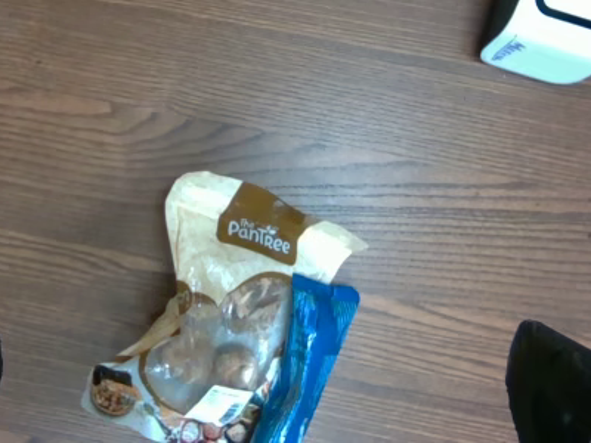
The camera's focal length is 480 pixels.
Whether the blue packet is to the gripper's right.

Yes.

How far must I push the gripper forward so the fingertips line up with the blue packet?

226 mm.

